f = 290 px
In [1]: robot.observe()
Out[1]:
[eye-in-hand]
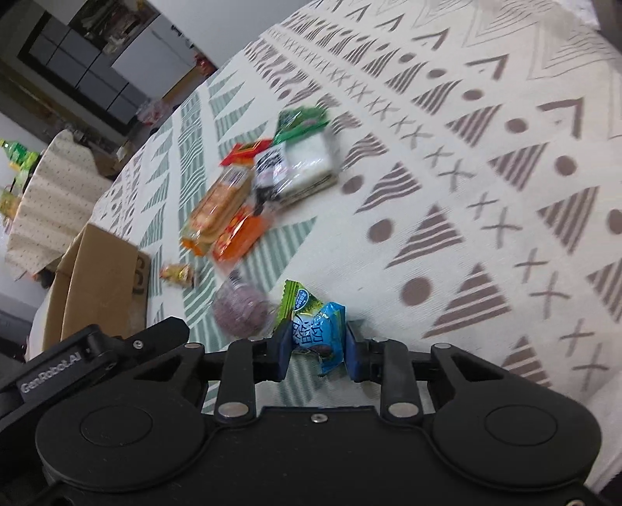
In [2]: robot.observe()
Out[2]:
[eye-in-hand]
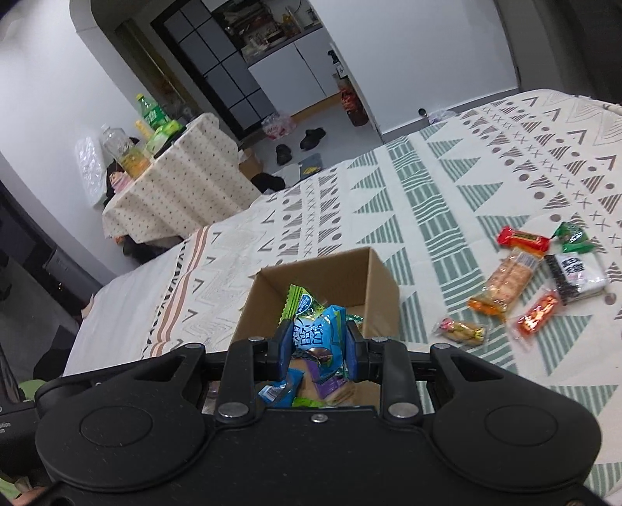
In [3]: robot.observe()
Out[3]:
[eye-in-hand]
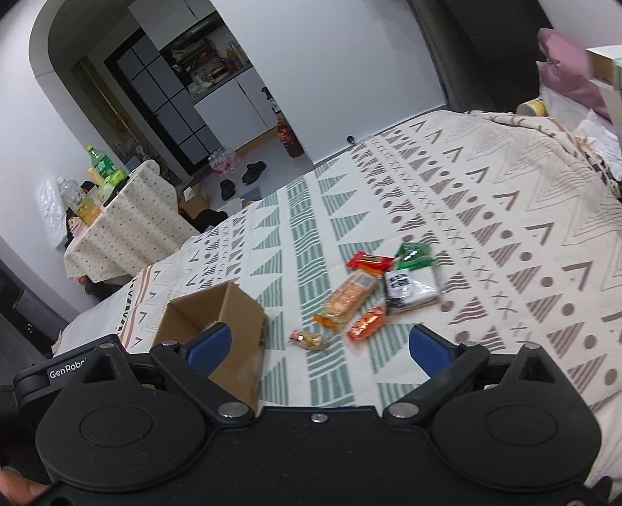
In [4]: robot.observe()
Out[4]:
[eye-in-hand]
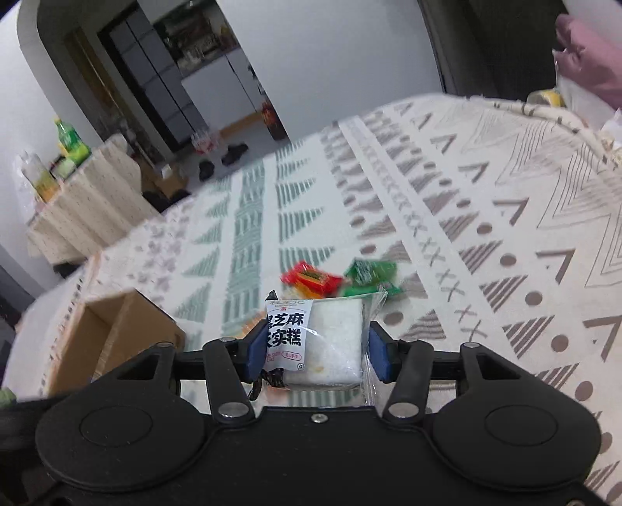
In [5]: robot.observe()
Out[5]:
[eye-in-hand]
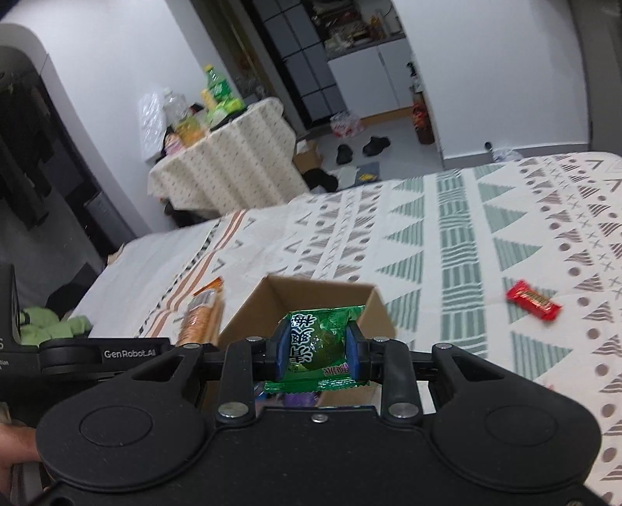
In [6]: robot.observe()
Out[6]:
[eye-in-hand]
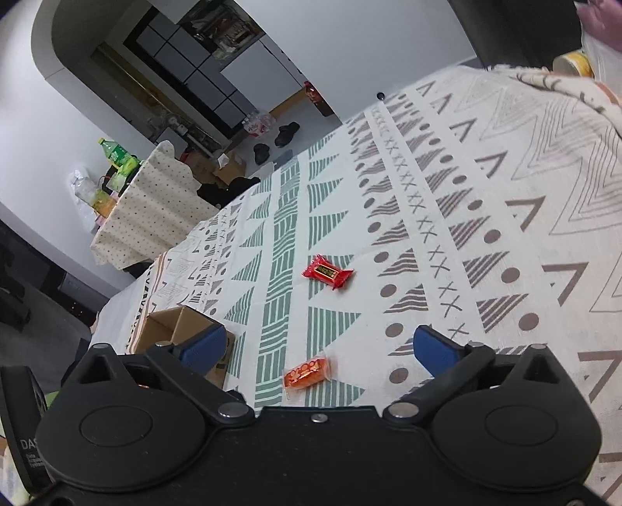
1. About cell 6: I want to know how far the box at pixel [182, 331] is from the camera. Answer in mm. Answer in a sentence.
I'd estimate 346 mm.
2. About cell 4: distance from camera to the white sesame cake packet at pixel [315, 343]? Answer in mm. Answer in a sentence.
That's 124 mm.
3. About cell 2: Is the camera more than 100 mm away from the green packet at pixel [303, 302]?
Yes
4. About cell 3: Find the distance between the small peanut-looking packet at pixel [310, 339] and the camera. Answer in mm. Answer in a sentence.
It's roughly 367 mm from the lens.
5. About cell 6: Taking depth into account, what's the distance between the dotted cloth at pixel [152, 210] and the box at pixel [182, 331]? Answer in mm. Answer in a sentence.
That's roughly 792 mm.
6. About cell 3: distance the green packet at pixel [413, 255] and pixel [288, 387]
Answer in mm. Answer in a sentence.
They're about 235 mm apart.
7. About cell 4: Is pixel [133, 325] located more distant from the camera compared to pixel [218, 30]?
No
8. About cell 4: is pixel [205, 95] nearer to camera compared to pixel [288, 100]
No
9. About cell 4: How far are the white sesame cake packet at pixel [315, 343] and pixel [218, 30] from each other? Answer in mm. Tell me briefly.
Just about 3249 mm.
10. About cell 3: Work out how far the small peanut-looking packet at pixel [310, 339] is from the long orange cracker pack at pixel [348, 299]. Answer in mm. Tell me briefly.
72 mm or so.
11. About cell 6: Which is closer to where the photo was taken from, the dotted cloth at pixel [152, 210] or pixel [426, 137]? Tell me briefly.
Should be pixel [426, 137].
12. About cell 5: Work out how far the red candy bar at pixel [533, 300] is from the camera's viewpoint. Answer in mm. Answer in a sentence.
Its depth is about 263 mm.
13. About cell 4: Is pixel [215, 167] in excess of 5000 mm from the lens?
No
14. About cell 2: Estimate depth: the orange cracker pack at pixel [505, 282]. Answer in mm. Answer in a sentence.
The camera is 258 mm from the orange cracker pack at pixel [505, 282].
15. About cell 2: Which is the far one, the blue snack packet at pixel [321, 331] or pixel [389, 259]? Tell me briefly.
Pixel [389, 259], I'd say.
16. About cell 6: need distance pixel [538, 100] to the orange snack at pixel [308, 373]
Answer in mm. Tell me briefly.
Close to 407 mm.
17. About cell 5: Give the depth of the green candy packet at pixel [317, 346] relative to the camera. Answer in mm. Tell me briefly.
Close to 126 mm.
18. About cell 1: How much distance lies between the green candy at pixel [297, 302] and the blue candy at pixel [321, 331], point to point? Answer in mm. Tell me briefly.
Approximately 25 mm.
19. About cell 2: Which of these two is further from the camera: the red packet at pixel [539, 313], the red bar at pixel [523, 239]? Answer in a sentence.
I think the red bar.
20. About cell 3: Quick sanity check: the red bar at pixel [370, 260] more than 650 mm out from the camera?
No
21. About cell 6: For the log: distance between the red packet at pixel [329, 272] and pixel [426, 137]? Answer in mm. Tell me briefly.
approx 243 mm
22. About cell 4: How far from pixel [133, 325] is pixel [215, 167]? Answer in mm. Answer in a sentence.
That's roughly 2039 mm.
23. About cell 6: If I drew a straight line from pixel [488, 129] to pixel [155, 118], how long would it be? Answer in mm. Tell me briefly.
Looks like 3463 mm.
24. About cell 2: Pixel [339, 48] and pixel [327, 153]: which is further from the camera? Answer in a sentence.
Pixel [327, 153] is the farther one.
